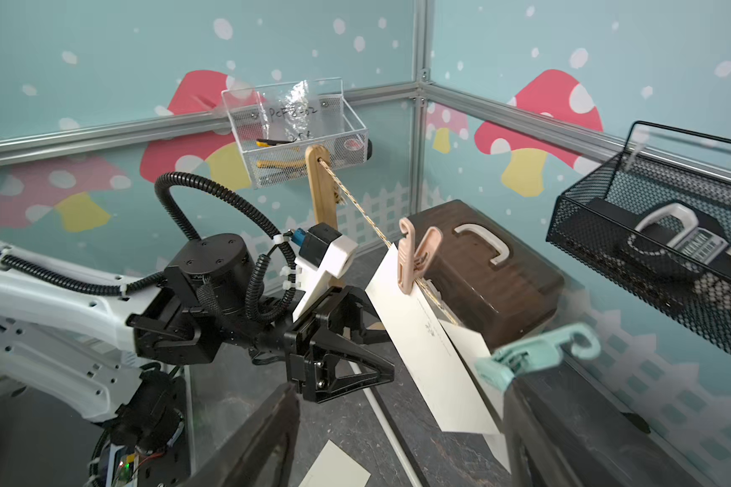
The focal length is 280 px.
Teleop check — nudging the hand 1.8 inches forward, would it still be short of the clothespin seen at x=413, y=260? Write 1 for yes and 0 for no. 1
Is the clothespin seen at x=413, y=260 on the gripper's right or left side? Reply in plain English. Right!
